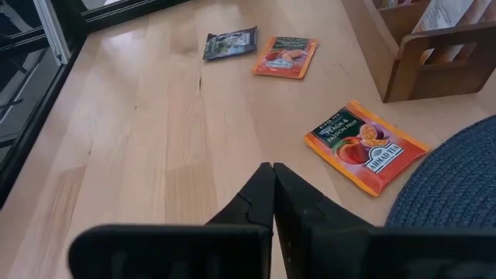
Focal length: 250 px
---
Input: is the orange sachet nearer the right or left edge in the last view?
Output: right
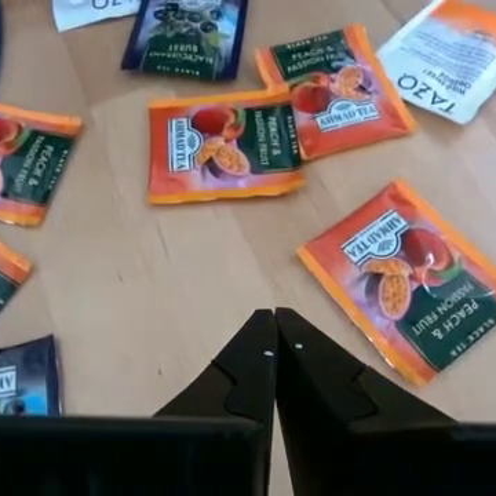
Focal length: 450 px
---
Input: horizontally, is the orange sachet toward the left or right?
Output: right
